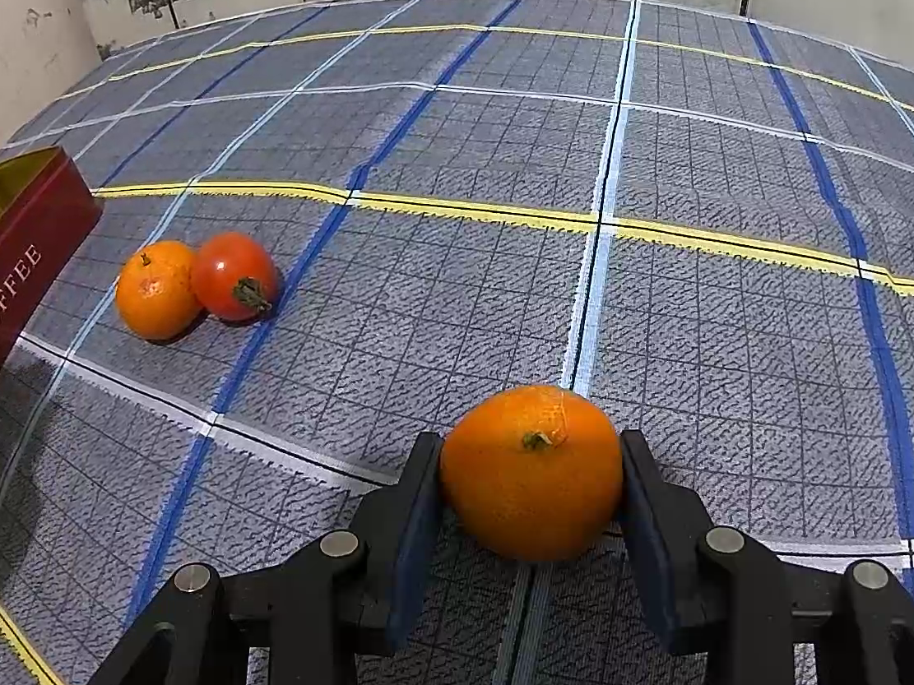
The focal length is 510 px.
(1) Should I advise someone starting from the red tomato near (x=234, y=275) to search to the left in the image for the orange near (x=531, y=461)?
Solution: no
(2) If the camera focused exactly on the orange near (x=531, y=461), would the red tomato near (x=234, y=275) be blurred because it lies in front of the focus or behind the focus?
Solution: behind the focus
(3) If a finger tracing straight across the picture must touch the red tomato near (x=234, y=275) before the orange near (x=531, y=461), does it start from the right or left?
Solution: left
